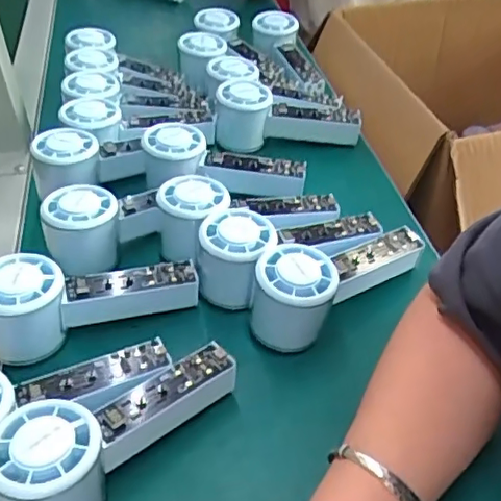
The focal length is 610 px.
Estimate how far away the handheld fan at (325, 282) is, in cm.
47.1
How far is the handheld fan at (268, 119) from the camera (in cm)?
65.1
